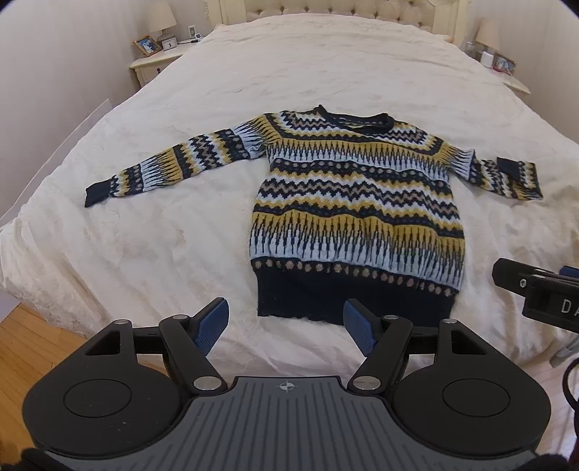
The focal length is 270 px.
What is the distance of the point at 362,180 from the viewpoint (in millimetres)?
457

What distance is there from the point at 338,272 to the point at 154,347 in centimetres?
31.2

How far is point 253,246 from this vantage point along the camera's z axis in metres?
0.382

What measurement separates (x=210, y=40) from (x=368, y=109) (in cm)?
115.8

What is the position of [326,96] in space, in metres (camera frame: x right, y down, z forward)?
(0.115, -0.420, 0.678)

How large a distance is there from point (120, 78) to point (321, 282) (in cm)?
196.0

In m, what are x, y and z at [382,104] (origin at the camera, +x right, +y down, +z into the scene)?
(0.268, -0.390, 0.648)

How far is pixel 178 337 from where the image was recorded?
8.1 cm

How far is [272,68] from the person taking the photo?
2.715 ft

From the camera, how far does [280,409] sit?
5.4cm

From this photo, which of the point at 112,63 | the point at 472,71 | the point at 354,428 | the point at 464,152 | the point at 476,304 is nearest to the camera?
the point at 354,428

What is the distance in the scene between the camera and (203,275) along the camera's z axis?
387 mm

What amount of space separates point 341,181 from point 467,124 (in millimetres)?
514

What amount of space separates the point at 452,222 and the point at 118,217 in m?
0.604

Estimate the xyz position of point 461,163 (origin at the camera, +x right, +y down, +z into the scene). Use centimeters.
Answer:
(40.1, -18.3, 49.9)

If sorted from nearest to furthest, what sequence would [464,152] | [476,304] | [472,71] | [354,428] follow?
[354,428] < [476,304] < [464,152] < [472,71]

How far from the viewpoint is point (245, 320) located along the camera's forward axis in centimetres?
35.8

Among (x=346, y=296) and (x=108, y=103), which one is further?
(x=108, y=103)

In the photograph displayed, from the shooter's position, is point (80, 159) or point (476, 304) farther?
point (80, 159)

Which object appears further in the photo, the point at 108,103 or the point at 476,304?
the point at 108,103

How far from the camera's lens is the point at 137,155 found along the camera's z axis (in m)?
0.543

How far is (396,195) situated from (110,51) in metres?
1.969

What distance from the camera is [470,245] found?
38.4 cm
